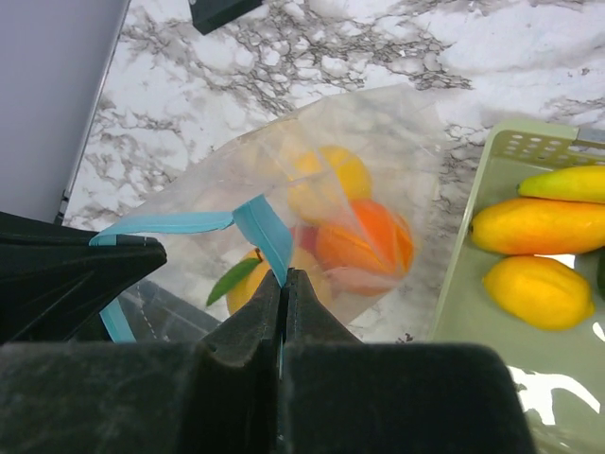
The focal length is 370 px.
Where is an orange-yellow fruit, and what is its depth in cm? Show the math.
Pixel: (522, 226)
Edge pixels: (537, 199), (537, 253)
Apparent size = 253 − 199 = 54 px
True size ≈ 5.0 cm
Distance from the camera = focal length × true size ÷ apparent size = 370 × 5.0 ÷ 54 = 34.3 cm
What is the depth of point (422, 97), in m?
0.422
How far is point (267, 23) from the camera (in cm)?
50.0
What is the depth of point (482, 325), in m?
0.387
